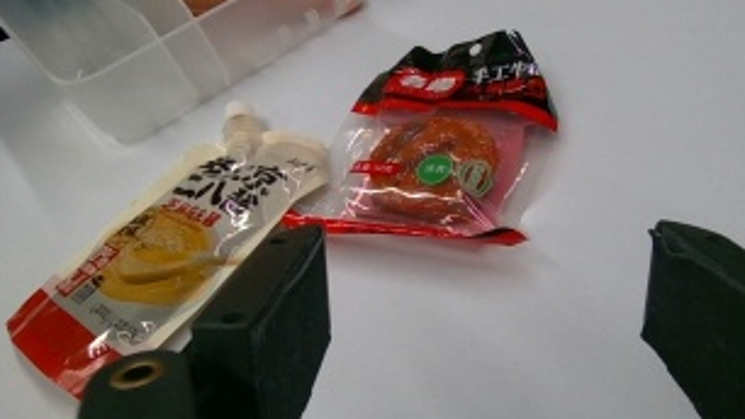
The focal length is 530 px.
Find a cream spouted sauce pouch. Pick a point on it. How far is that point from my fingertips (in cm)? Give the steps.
Where the fingertips would meet: at (484, 250), depth: about 11.2 cm
Cream spouted sauce pouch: at (108, 310), depth: about 22.6 cm
Ahead = object depth - fingertip depth = 22.6 - 11.2 = 11.4 cm
Right of the fingertips: about -15.2 cm
Down from the fingertips: about 3.3 cm
Straight-line distance = sqrt(ahead^2 + right^2 + down^2) = sqrt(11.4^2 + (-15.2)^2 + 3.3^2) = 19.3 cm
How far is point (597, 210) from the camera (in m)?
0.24
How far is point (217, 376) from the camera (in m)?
0.07
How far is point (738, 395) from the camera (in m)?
0.07
